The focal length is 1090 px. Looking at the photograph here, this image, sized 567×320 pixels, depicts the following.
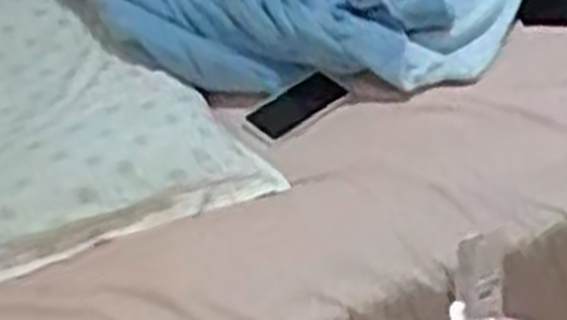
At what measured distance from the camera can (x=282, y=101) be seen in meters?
1.618

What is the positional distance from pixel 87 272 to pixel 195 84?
367 millimetres

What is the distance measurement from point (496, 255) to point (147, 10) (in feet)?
2.124

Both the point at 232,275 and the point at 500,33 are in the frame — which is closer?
the point at 232,275

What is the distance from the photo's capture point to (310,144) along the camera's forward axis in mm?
1551

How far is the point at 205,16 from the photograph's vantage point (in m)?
1.655

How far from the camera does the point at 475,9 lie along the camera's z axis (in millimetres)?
1722

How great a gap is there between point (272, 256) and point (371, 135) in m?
0.279

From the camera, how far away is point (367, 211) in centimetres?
144.3

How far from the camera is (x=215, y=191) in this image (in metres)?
1.461

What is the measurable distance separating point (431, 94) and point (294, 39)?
221 mm

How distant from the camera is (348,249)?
1385mm

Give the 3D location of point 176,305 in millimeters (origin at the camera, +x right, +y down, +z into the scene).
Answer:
(-128, 175, 1336)

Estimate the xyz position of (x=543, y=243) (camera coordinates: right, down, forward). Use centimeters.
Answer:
(34.5, 11.1, 143.6)

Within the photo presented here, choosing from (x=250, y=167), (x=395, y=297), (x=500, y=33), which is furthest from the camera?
(x=500, y=33)

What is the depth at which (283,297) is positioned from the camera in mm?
1340

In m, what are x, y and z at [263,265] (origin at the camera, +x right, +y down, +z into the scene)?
(-0.024, 0.131, 1.371)

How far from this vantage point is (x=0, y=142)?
149.1 centimetres

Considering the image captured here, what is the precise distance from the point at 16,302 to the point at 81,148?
223 mm

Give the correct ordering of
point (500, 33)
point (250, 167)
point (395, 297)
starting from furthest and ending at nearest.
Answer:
point (500, 33)
point (250, 167)
point (395, 297)

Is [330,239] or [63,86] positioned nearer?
[330,239]

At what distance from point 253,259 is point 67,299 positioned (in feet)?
0.756

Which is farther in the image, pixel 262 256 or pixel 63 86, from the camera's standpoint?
pixel 63 86
